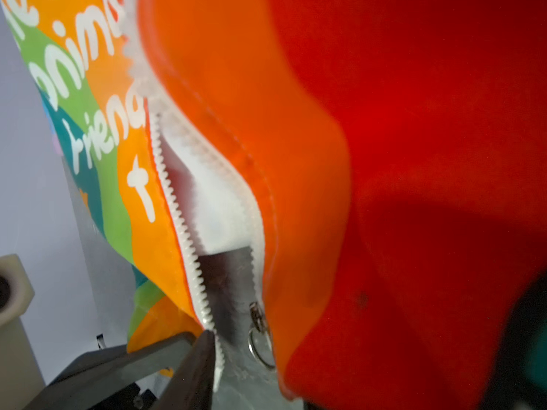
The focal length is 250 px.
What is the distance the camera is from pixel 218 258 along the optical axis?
13.2 centimetres

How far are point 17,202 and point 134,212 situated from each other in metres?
0.510

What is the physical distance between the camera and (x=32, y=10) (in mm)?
138

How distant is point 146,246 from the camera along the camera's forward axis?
0.130 meters

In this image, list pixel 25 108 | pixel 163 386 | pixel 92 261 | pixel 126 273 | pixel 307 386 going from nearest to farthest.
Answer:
pixel 307 386, pixel 163 386, pixel 126 273, pixel 92 261, pixel 25 108

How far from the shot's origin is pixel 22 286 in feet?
0.417

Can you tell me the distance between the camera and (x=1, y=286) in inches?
4.75

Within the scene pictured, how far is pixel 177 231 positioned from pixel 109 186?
7.1 centimetres

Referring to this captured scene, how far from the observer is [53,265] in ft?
1.540

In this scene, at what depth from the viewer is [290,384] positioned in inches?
3.36

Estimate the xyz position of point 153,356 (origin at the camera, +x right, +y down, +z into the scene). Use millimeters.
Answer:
(-56, 66, 114)

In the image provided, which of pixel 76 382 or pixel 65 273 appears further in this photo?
pixel 65 273

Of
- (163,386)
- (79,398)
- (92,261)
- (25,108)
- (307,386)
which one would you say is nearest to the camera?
(307,386)

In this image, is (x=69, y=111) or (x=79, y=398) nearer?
(x=79, y=398)

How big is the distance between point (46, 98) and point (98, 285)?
359mm

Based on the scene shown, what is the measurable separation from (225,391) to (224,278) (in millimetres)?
77

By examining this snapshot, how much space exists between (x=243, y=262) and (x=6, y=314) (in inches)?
4.92

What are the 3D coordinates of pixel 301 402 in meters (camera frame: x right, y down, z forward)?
(0.012, 0.079, 0.108)

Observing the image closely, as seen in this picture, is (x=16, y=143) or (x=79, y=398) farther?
(x=16, y=143)

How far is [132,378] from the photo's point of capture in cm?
11.2

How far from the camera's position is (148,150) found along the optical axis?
122 millimetres

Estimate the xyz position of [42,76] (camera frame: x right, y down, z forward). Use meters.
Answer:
(-0.163, -0.085, 0.164)

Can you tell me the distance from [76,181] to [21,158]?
0.420m
